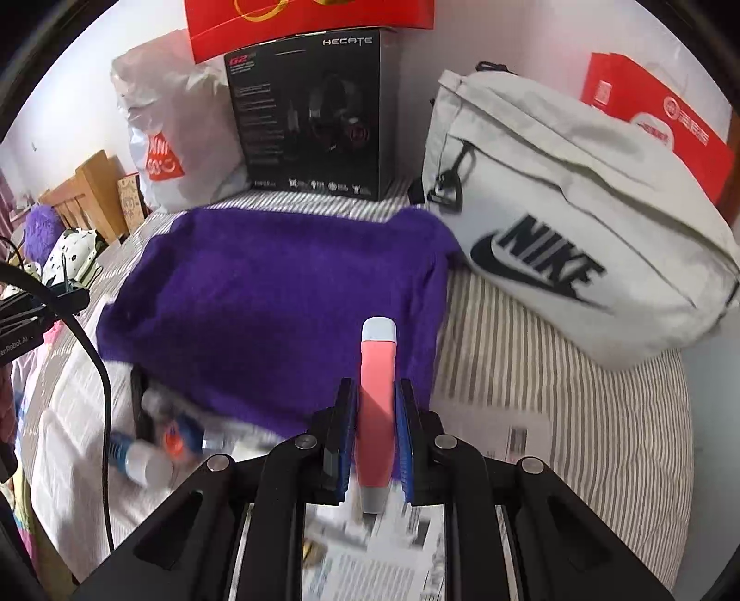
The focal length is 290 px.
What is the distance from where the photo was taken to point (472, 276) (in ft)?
0.933

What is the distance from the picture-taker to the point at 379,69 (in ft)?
0.714

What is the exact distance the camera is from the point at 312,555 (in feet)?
0.442

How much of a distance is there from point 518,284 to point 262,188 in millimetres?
384

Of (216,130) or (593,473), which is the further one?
(216,130)

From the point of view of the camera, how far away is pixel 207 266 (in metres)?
0.290

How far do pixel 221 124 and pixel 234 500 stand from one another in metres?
0.436

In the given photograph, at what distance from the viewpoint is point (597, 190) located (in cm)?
15.9

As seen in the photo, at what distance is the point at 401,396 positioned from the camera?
103 mm

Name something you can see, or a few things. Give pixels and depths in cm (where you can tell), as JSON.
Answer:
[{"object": "newspaper", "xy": [378, 566]}, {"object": "striped bed cover", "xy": [555, 370], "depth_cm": 22.0}, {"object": "white cap", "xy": [379, 330], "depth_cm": 13.3}, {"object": "white-capped blue bottle", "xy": [139, 463]}, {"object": "grey Nike bag", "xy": [569, 222], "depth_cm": 17.8}]

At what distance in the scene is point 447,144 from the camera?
22.3 cm

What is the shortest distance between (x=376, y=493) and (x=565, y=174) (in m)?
0.253

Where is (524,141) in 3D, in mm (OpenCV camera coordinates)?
(125, -146, 183)

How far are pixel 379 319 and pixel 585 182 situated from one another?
20.0cm

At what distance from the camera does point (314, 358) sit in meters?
0.225

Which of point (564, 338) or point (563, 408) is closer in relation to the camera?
point (563, 408)

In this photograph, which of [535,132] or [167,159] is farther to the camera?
[167,159]

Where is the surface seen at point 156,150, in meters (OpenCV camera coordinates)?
(-0.307, -0.231, 0.259)
